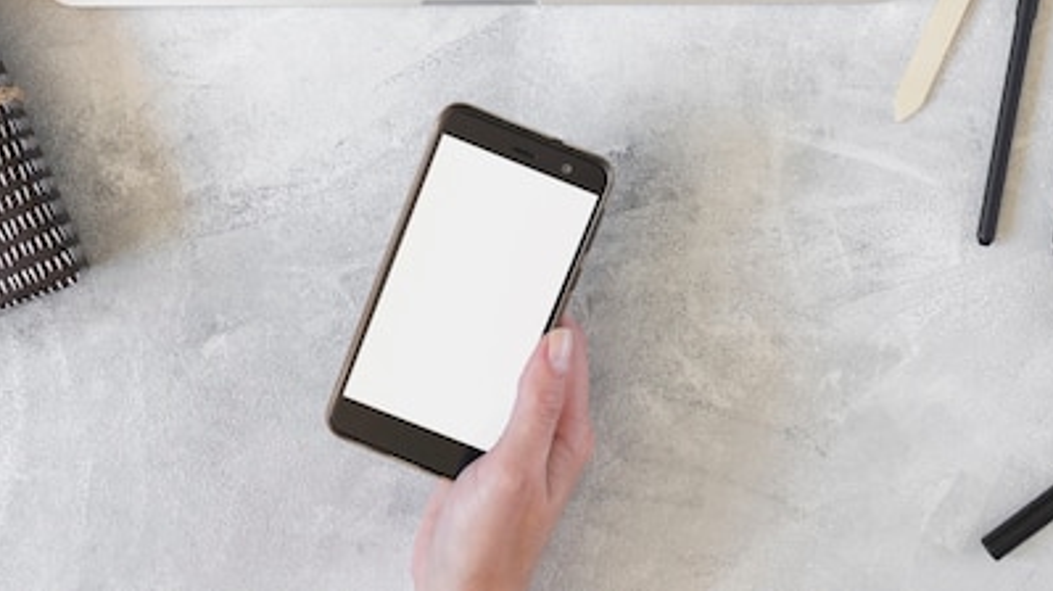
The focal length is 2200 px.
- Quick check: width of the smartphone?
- 0.074 meters
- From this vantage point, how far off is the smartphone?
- 0.908 meters
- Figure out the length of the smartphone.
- 0.146 meters
